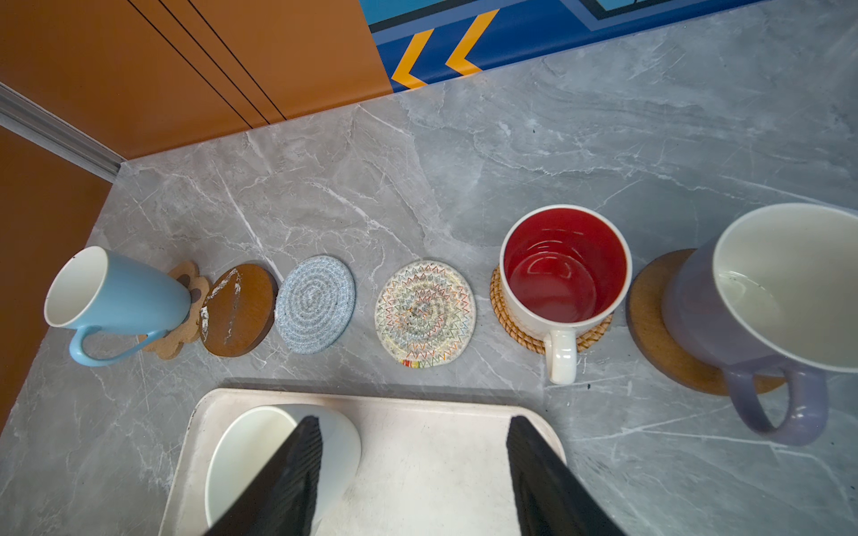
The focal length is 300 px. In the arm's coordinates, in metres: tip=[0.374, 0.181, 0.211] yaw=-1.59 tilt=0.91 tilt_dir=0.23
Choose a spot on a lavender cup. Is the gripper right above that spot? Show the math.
Lavender cup: pixel (765, 298)
Where the gripper would land: (480, 410)
Offset right in the image ≈ 0.215 m
Offset up in the image ≈ 0.071 m
Image right, in the arm's axes = (cos(yaw), sin(yaw)) = (cos(-1.59), sin(-1.59)) = (-0.019, -1.000)
Image up, in the arm's axes = (-sin(yaw), cos(yaw)) = (1.000, -0.019)
Move = offset right · image right + offset up · image up = 0.215 · (-0.019, -1.000) + 0.071 · (1.000, -0.019) = (0.067, -0.216) m
New position = tip + move = (0.374, 0.181) + (0.067, -0.216) = (0.441, -0.035) m
Distance to move = √(0.067² + (-0.216)²) = 0.226 m
Lined up (within 0.02 m)? 0.226 ≥ 0.02, so no
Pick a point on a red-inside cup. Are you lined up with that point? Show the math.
Red-inside cup: pixel (564, 273)
Where the gripper would land: (480, 410)
Offset right in the image ≈ 0.086 m
Offset up in the image ≈ 0.108 m
Image right, in the arm's axes = (cos(yaw), sin(yaw)) = (cos(-1.59), sin(-1.59)) = (-0.019, -1.000)
Image up, in the arm's axes = (-sin(yaw), cos(yaw)) = (1.000, -0.019)
Move = offset right · image right + offset up · image up = 0.086 · (-0.019, -1.000) + 0.108 · (1.000, -0.019) = (0.106, -0.088) m
New position = tip + move = (0.374, 0.181) + (0.106, -0.088) = (0.480, 0.093) m
Distance to move = √(0.106² + (-0.088)²) = 0.138 m
Lined up (within 0.02 m)? 0.138 ≥ 0.02, so no
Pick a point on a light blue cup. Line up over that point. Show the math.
Light blue cup: pixel (117, 298)
Where the gripper would land: (480, 410)
Offset right in the image ≈ -0.361 m
Offset up in the image ≈ 0.101 m
Image right, in the arm's axes = (cos(yaw), sin(yaw)) = (cos(-1.59), sin(-1.59)) = (-0.019, -1.000)
Image up, in the arm's axes = (-sin(yaw), cos(yaw)) = (1.000, -0.019)
Move = offset right · image right + offset up · image up = -0.361 · (-0.019, -1.000) + 0.101 · (1.000, -0.019) = (0.108, 0.359) m
New position = tip + move = (0.374, 0.181) + (0.108, 0.359) = (0.482, 0.540) m
Distance to move = √(0.108² + 0.359²) = 0.375 m
Lined up to begin with (within 0.02 m)? 0.375 ≥ 0.02, so no
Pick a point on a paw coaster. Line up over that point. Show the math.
Paw coaster: pixel (179, 338)
Where the gripper would land: (480, 410)
Offset right in the image ≈ -0.378 m
Offset up in the image ≈ 0.077 m
Image right, in the arm's axes = (cos(yaw), sin(yaw)) = (cos(-1.59), sin(-1.59)) = (-0.019, -1.000)
Image up, in the arm's axes = (-sin(yaw), cos(yaw)) = (1.000, -0.019)
Move = offset right · image right + offset up · image up = -0.378 · (-0.019, -1.000) + 0.077 · (1.000, -0.019) = (0.084, 0.377) m
New position = tip + move = (0.374, 0.181) + (0.084, 0.377) = (0.458, 0.558) m
Distance to move = √(0.084² + 0.377²) = 0.386 m
Lined up to begin with (within 0.02 m)? 0.386 ≥ 0.02, so no
